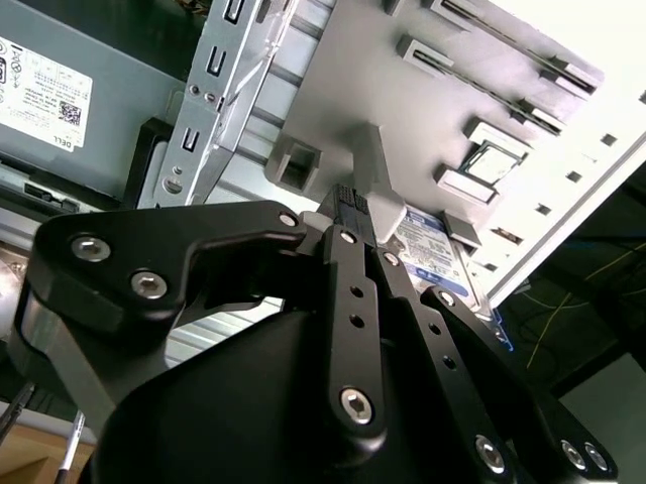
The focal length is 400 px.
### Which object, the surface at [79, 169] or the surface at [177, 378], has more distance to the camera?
surface at [79, 169]

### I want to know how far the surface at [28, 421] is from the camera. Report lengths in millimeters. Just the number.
915

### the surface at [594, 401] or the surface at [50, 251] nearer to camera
surface at [50, 251]

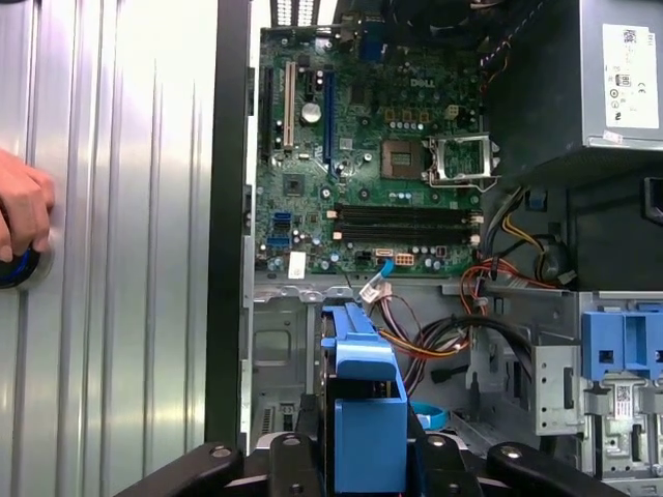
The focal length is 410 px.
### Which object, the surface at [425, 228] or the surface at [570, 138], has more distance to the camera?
surface at [425, 228]

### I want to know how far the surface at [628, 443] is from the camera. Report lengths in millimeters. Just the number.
287

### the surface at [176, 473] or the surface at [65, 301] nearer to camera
surface at [176, 473]

